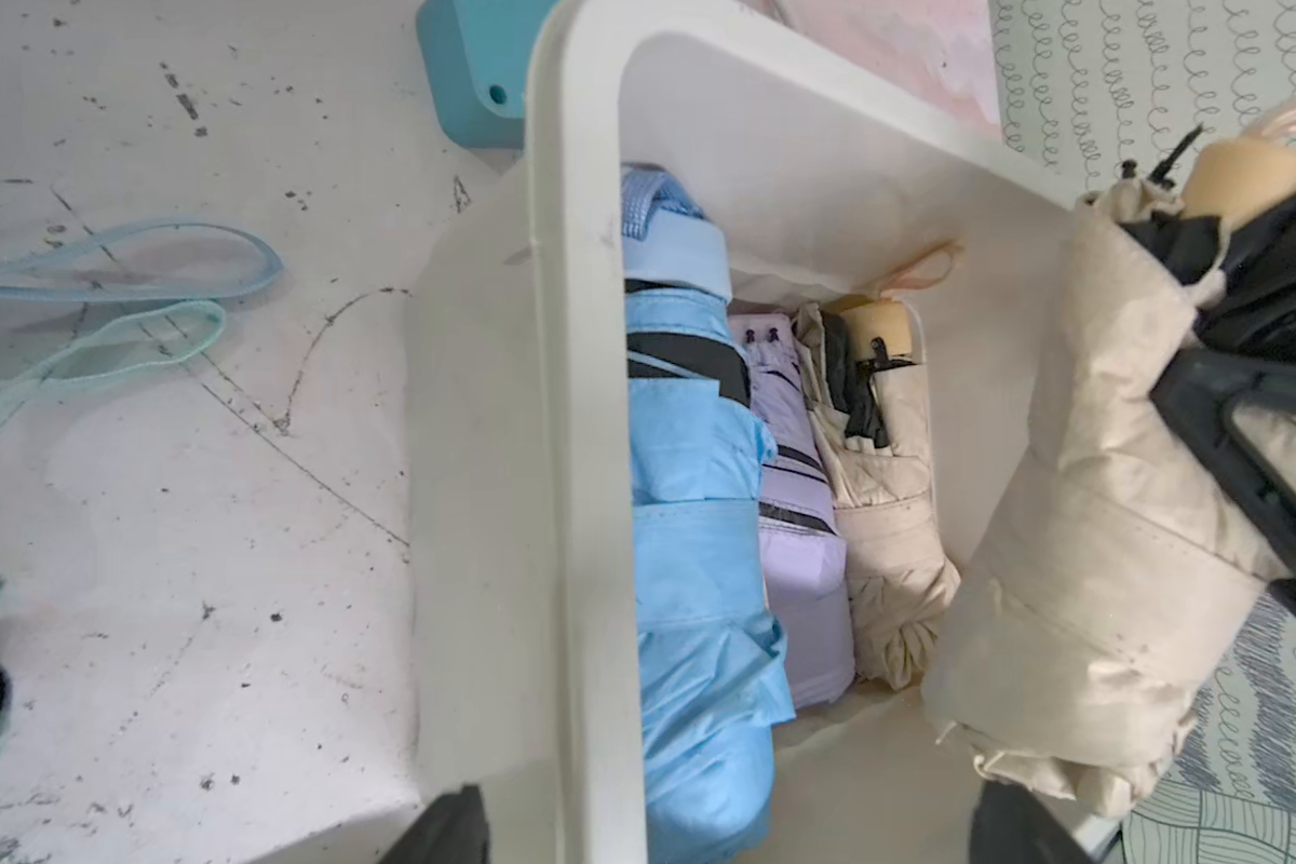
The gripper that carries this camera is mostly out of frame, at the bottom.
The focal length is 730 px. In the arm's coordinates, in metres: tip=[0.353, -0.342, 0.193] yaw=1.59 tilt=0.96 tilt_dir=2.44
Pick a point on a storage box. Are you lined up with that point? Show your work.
Storage box: pixel (597, 575)
Spot straight below the gripper: (605, 785)
Error right in the picture ≈ -0.003 m
Error up in the picture ≈ 0.031 m
Picture right, in the arm's axes = (cos(yaw), sin(yaw)) = (cos(1.59), sin(1.59)) = (-0.019, 1.000)
Picture up, in the arm's axes = (-sin(yaw), cos(yaw)) = (-1.000, -0.019)
Move = error right × picture right + error up × picture up = -0.003 × (-0.019, 1.000) + 0.031 × (-1.000, -0.019) = (-0.031, -0.004) m
New position = tip + move = (0.353, -0.342) + (-0.031, -0.004) = (0.322, -0.346) m
Length of the move = √((-0.031)² + (-0.004)²) = 0.031 m
Lined up (within 0.02 m)? 0.031 ≥ 0.02, so no
